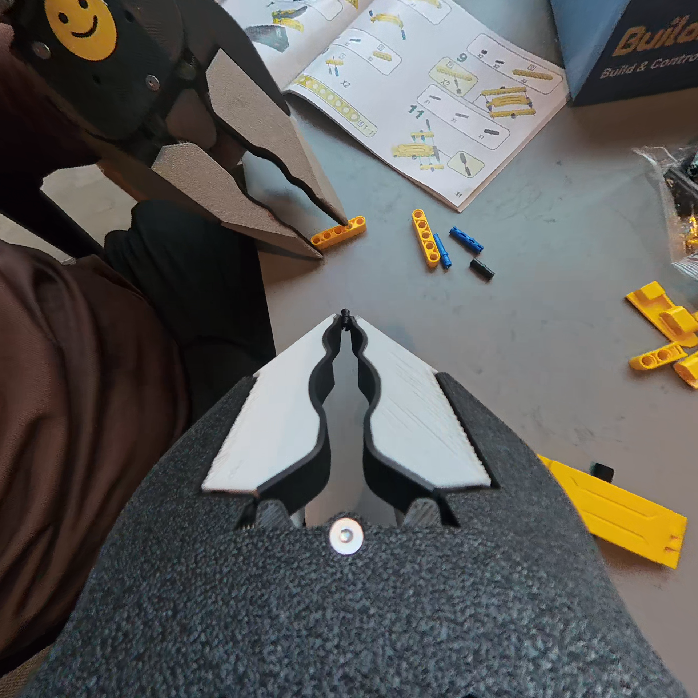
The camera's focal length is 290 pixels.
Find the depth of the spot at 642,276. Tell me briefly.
Somewhere near 16.8cm.
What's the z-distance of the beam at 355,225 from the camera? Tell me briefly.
About 19.8cm from the camera.
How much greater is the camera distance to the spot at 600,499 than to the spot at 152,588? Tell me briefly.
9.2cm.
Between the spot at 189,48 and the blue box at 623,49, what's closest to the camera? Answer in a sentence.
It's the spot at 189,48.
